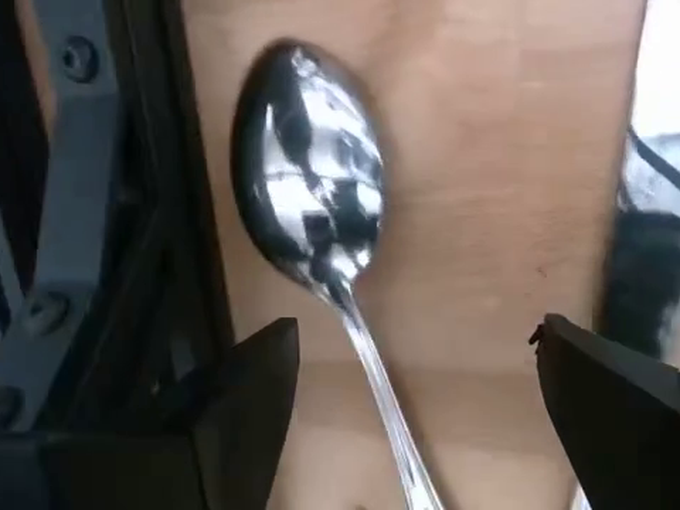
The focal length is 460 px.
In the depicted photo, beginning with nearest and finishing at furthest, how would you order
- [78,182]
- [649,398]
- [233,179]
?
1. [649,398]
2. [78,182]
3. [233,179]

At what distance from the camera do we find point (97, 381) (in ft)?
0.297

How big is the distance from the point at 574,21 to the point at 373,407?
0.109 m

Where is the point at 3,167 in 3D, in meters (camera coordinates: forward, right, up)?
(0.136, -0.095, 0.025)

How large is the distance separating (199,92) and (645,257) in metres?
0.119

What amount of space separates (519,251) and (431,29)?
0.182 feet

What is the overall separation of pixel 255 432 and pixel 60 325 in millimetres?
44

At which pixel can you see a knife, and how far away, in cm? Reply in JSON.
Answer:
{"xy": [669, 170], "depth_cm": 9.3}

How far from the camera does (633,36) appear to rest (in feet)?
0.296

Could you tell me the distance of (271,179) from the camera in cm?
11.5

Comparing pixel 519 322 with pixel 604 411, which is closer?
pixel 604 411

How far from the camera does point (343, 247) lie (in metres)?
0.115

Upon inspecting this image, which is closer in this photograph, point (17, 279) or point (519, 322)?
point (519, 322)

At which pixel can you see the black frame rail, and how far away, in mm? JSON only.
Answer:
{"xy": [82, 213], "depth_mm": 100}

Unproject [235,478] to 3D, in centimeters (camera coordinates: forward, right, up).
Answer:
(7.6, -1.7, -3.7)

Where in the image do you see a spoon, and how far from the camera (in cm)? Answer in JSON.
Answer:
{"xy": [310, 176], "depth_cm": 11.2}

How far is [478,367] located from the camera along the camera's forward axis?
0.118 meters

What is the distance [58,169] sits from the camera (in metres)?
0.102

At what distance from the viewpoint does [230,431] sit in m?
0.074

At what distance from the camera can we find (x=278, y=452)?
10.0cm
